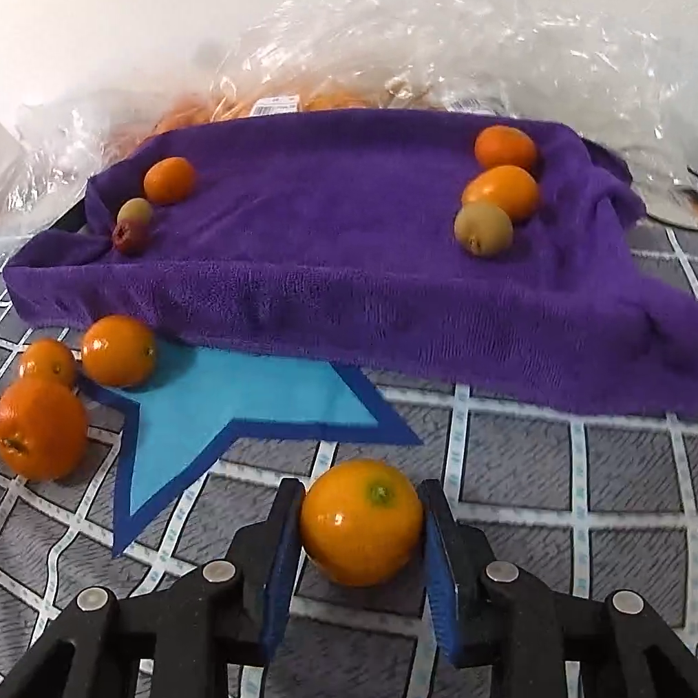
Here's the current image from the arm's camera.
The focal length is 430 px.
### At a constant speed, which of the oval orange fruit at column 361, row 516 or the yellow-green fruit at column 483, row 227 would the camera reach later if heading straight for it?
The yellow-green fruit

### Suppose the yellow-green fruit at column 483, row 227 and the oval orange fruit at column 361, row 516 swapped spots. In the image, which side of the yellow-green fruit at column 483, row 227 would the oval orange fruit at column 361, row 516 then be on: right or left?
Right

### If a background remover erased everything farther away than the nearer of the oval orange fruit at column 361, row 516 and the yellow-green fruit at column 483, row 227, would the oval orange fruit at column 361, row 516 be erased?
No

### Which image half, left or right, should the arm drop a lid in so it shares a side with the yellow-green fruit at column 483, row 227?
Right

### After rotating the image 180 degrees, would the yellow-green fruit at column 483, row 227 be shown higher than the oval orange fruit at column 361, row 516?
No

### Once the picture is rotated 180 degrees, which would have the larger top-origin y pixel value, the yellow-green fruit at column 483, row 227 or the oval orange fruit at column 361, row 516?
The yellow-green fruit

